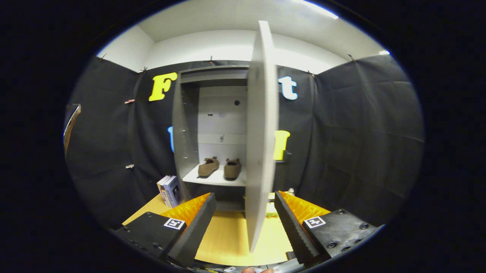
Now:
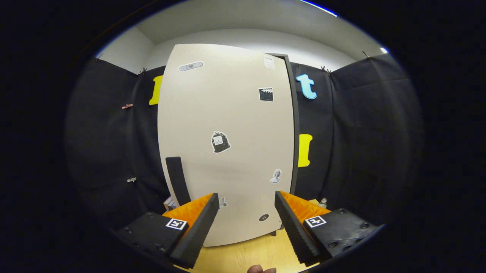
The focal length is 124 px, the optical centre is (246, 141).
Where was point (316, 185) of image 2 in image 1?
[294, 179]
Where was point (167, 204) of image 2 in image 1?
[160, 183]
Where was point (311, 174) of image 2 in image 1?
[289, 168]
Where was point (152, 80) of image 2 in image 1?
[152, 79]
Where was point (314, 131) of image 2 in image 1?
[292, 128]
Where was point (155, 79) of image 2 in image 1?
[154, 78]
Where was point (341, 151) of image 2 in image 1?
[318, 148]
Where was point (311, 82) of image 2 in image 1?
[293, 84]
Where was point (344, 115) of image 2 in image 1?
[323, 115]
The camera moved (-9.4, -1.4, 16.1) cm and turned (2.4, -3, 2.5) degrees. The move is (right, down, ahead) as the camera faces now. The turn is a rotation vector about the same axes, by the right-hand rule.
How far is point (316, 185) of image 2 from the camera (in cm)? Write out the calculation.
Same point in image 1: (294, 179)
Lens distortion: too large to triangulate
Estimated depth ≈ 104.7 cm
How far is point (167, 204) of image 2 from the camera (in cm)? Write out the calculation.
Same point in image 1: (160, 183)
Lens distortion: too large to triangulate
Estimated depth ≈ 44.2 cm
